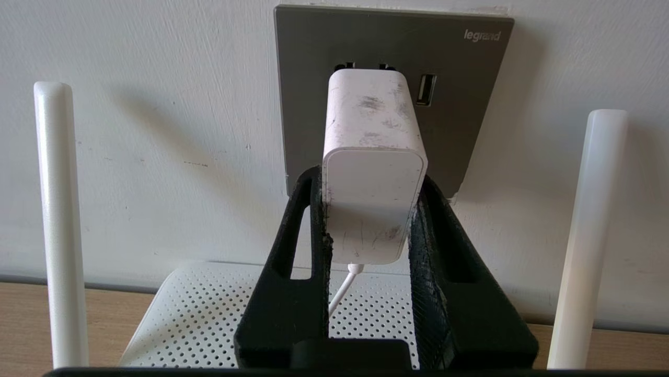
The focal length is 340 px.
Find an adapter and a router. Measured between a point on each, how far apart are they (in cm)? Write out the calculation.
Adapter: at (374, 156), depth ≈ 9.3 cm
Router: at (198, 314), depth ≈ 19.3 cm
Difference across the image ≈ 11.9 cm
Depth difference = 19.3 - 9.3 = 10.0 cm
Total distance = √(difference across the image² + depth difference²) = √(11.9² + 10.0²) = 15.5 cm
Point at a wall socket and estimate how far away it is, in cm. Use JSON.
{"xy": [460, 131], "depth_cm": 14.4}
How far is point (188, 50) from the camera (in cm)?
13.9
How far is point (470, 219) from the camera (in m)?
0.183
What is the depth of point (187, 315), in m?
0.192
